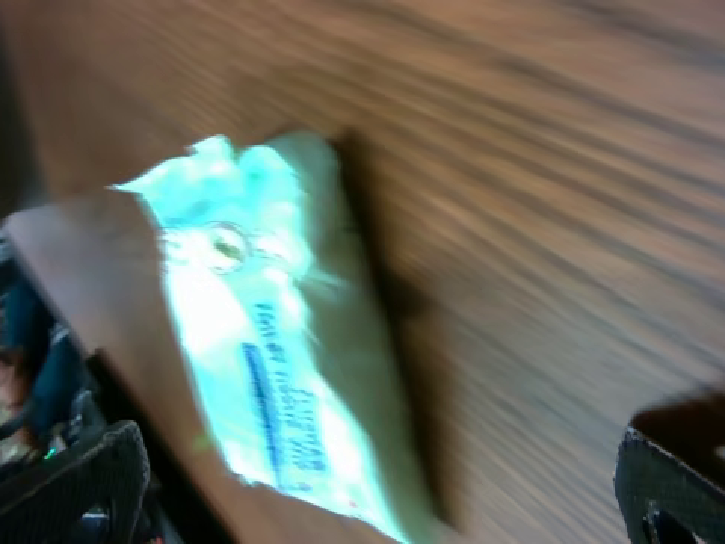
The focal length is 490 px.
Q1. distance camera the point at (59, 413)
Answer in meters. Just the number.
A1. 1.559

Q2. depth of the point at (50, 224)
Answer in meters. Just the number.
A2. 0.426

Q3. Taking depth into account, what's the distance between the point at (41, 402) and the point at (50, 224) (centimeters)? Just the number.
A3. 145.0

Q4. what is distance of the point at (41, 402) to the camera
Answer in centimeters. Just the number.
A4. 158.1

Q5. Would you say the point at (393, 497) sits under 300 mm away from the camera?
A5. yes

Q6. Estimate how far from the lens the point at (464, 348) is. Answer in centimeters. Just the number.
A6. 11.9

